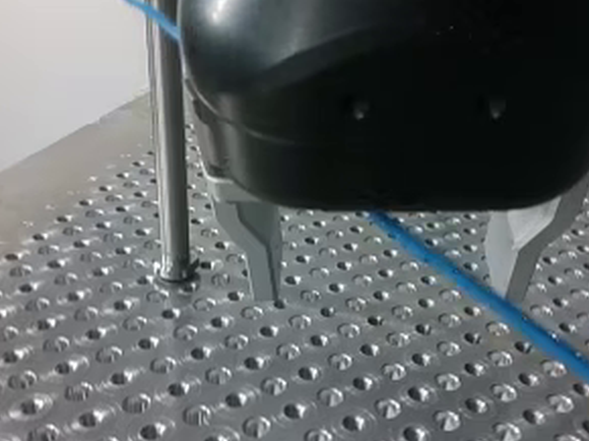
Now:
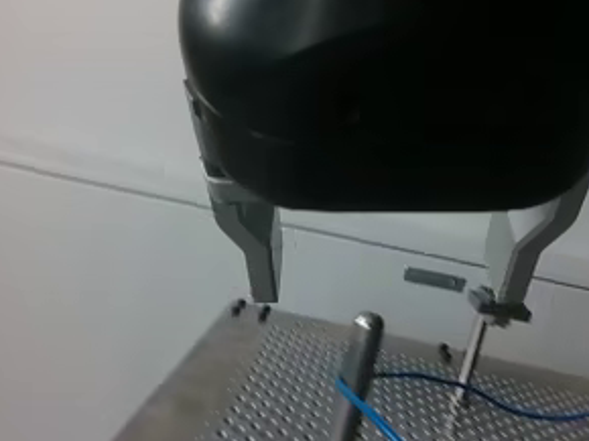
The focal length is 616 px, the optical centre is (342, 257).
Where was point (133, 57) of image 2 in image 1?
out of view
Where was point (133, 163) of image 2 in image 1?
out of view
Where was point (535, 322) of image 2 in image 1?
out of view
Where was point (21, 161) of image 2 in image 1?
out of view
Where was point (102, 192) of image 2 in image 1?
out of view
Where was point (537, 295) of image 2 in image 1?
out of view
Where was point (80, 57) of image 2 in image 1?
out of view
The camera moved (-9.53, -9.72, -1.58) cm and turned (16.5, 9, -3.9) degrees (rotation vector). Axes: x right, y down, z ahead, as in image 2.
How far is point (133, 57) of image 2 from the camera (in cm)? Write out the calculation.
Match in image 1: out of view, so can't triangulate
Depth by eye ~ 136.3 cm
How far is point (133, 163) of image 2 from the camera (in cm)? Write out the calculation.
Match in image 1: out of view, so can't triangulate
Depth by eye ~ 140.1 cm
